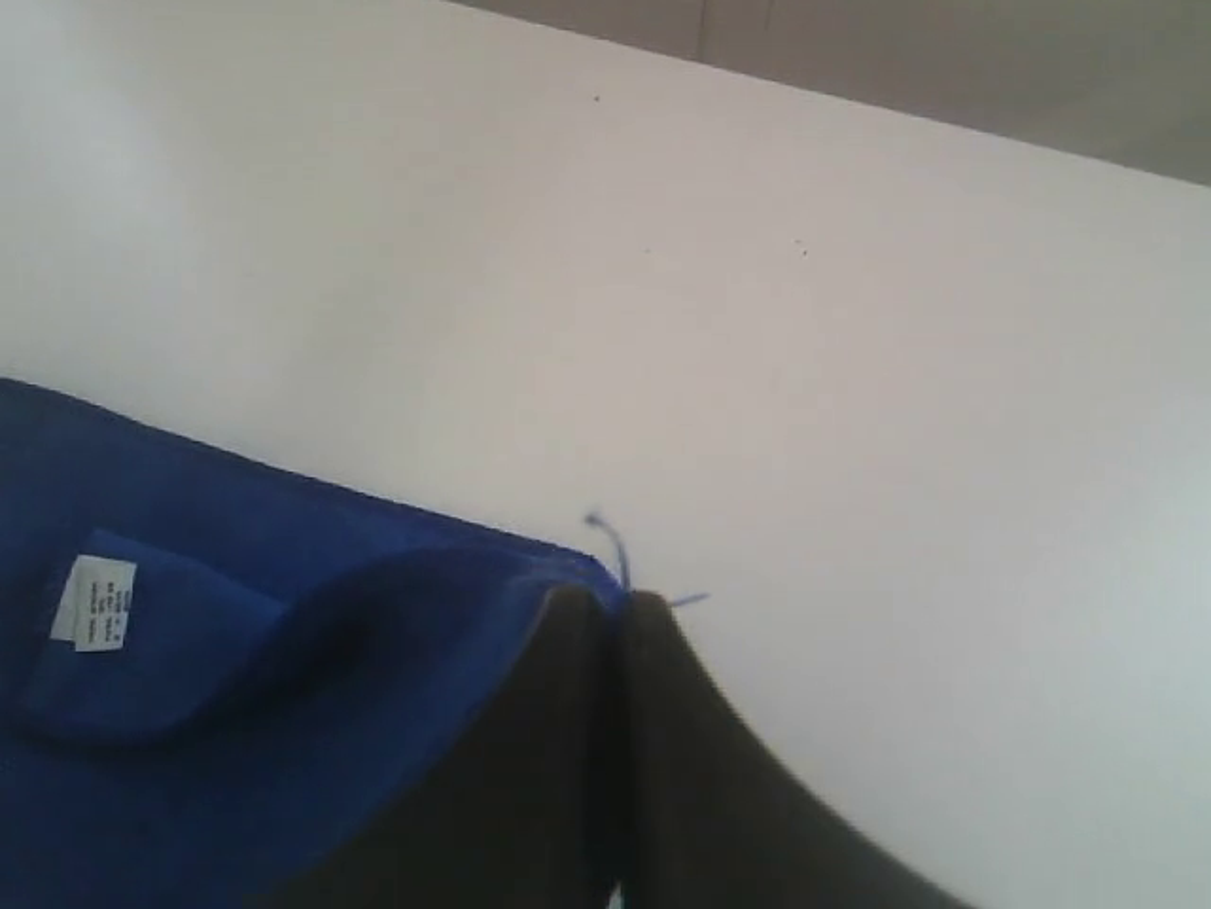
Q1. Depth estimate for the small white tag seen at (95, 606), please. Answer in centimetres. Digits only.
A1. 29.8

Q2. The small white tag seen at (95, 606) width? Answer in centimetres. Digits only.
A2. 2.3

